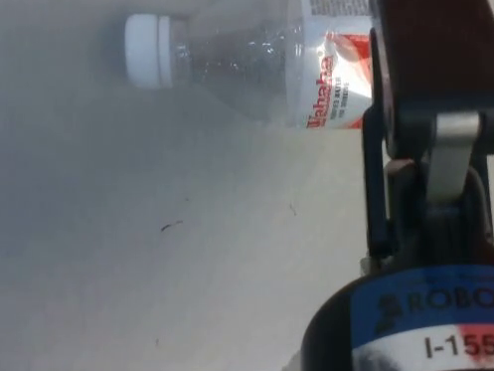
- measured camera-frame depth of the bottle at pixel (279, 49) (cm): 25.2
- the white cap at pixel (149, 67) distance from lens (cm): 25.9
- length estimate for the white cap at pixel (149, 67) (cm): 3.2
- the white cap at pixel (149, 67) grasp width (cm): 1.8
